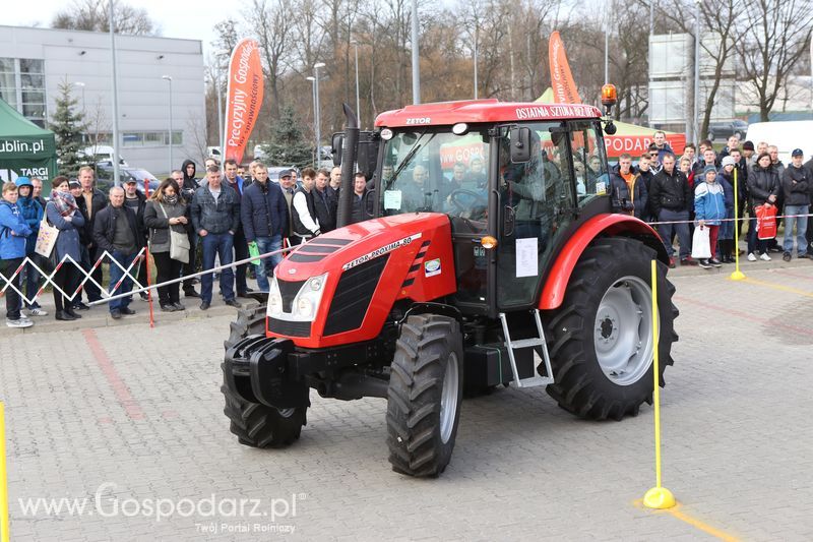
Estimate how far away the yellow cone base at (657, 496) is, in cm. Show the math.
Edges: (642, 500), (675, 500)
Real size ~ 20.8 cm
Apparent size = 675 - 642 = 33 px
Focal length ~ 930 px
Distance = focal length * real size / apparent size = 930 * 20.8 / 33 = 586.2 cm
